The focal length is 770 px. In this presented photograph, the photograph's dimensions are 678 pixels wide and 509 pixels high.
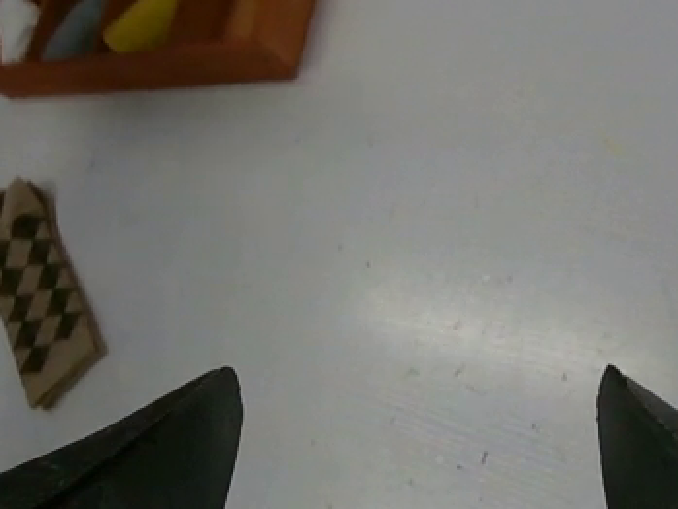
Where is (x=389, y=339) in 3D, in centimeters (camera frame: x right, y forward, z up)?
(3.2, 46.8, -5.2)

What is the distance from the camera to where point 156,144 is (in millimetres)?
646

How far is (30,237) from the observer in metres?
0.681

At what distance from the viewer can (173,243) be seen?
1.965 feet

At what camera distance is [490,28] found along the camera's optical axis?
49.8 cm

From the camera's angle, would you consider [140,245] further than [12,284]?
No

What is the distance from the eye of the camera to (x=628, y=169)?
414mm

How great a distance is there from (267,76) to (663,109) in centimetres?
29.7

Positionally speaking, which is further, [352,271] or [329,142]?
[329,142]

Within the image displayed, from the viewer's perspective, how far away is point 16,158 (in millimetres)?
748

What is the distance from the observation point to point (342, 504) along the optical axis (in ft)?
1.479

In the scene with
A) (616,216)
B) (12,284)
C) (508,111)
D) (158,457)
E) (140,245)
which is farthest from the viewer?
(12,284)

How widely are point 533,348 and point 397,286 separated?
0.327ft

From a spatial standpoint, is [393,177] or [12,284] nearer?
[393,177]

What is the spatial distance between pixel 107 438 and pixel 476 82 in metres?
0.421

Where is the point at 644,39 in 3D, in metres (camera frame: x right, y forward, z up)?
(0.178, 0.434, 0.126)

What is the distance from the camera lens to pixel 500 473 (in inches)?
15.86

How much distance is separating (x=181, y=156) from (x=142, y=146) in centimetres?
4.9

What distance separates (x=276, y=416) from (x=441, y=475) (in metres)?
0.125

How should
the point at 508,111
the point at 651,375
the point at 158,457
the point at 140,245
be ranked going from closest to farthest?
1. the point at 158,457
2. the point at 651,375
3. the point at 508,111
4. the point at 140,245

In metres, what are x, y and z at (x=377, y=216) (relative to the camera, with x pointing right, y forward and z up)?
(0.026, 0.501, 0.024)

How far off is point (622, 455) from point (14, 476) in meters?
0.090

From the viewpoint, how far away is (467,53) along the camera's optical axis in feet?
1.646
